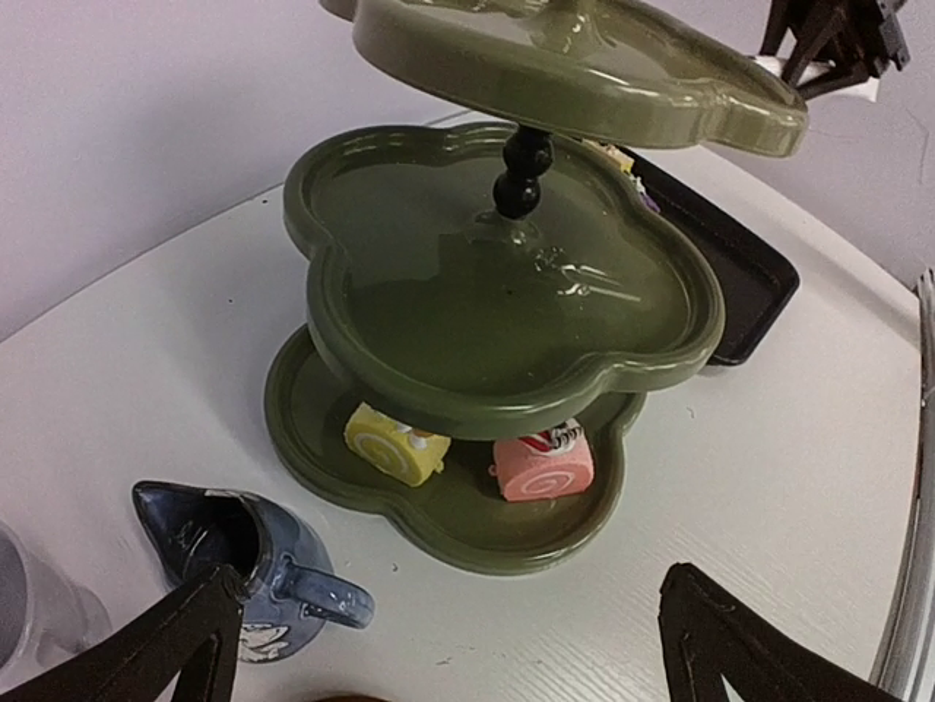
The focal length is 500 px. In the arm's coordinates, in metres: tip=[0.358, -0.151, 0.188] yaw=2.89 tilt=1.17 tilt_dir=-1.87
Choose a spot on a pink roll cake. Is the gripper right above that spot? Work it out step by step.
Pink roll cake: at (545, 461)
Going straight down, the gripper lands at: (419, 668)
Error right in the image ~ 0.065 m
Error up in the image ~ 0.108 m
Image right, in the arm's axes = (cos(yaw), sin(yaw)) = (cos(2.89), sin(2.89)) = (-0.969, 0.249)
Image up, in the arm's axes = (-sin(yaw), cos(yaw)) = (-0.249, -0.969)
Move = error right * image right + error up * image up = 0.065 * (-0.969, 0.249) + 0.108 * (-0.249, -0.969) = (-0.090, -0.088) m
Goal = tip + move = (0.358, -0.151) + (-0.090, -0.088) = (0.268, -0.239) m
Length of the move = sqrt((-0.090)**2 + (-0.088)**2) = 0.126 m
Lined up (within 0.02 m)? 0.126 >= 0.02, so no
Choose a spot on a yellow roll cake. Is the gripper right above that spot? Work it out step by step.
Yellow roll cake: at (396, 442)
Going straight down, the gripper lands at: (419, 668)
Error right in the image ~ -0.018 m
Error up in the image ~ 0.117 m
Image right, in the arm's axes = (cos(yaw), sin(yaw)) = (cos(2.89), sin(2.89)) = (-0.969, 0.249)
Image up, in the arm's axes = (-sin(yaw), cos(yaw)) = (-0.249, -0.969)
Move = error right * image right + error up * image up = -0.018 * (-0.969, 0.249) + 0.117 * (-0.249, -0.969) = (-0.012, -0.118) m
Goal = tip + move = (0.358, -0.151) + (-0.012, -0.118) = (0.346, -0.269) m
Length of the move = sqrt((-0.012)**2 + (-0.118)**2) = 0.119 m
Lined up (within 0.02 m)? 0.119 >= 0.02, so no
